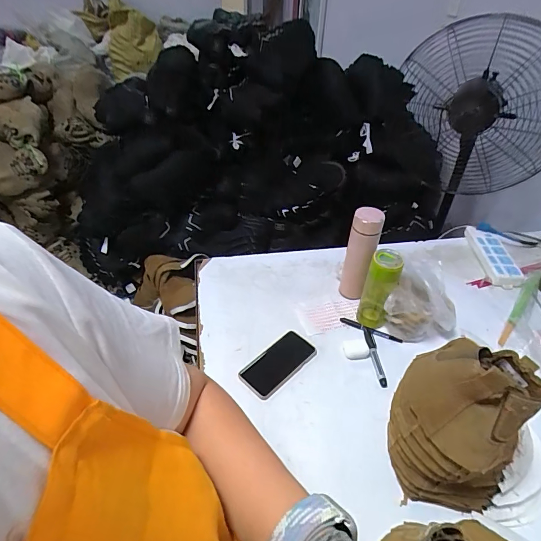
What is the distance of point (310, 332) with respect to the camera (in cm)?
86.5

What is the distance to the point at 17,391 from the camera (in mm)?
179

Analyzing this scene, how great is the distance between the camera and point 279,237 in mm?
1738

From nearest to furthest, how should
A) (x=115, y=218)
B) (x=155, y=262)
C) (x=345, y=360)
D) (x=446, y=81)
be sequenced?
1. (x=345, y=360)
2. (x=446, y=81)
3. (x=155, y=262)
4. (x=115, y=218)

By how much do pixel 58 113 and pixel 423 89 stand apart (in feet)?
5.764

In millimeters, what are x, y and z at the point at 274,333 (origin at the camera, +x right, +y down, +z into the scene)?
(8, 144, 860)

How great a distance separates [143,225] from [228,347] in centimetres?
123.0

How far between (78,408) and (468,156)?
154.1 cm

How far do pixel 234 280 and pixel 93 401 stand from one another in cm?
80.2

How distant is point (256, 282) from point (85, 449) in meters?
0.812

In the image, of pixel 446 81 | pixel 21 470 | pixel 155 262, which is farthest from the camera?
pixel 155 262

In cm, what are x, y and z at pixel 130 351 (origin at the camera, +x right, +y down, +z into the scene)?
(-10.3, 5.9, 27.4)

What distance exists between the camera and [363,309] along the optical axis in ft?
2.981

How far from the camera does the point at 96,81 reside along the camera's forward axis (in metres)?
1.992

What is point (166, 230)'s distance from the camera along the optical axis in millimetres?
1825

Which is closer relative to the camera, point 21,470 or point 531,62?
point 21,470

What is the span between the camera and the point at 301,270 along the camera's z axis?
1.043 m

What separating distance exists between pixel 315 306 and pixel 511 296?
521 millimetres

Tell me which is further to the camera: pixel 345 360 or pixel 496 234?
pixel 496 234

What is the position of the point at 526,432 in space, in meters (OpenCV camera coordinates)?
(0.430, 0.272, 0.631)

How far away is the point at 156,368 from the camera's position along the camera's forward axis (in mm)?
302

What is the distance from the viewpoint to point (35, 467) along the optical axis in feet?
0.576

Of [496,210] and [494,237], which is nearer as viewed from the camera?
[494,237]
